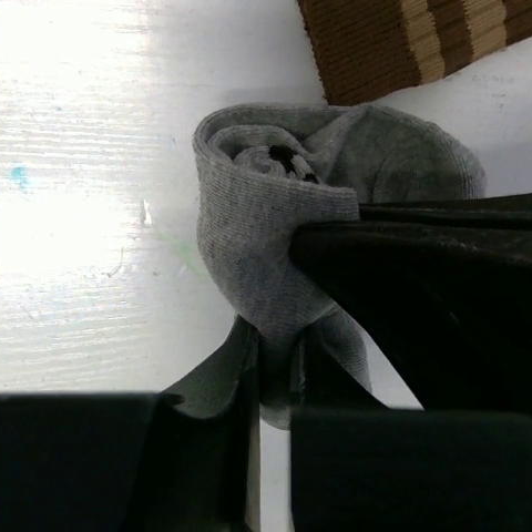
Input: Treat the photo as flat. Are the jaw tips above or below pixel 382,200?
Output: below
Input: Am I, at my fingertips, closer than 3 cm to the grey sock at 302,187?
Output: no
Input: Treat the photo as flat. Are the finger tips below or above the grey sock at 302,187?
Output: below
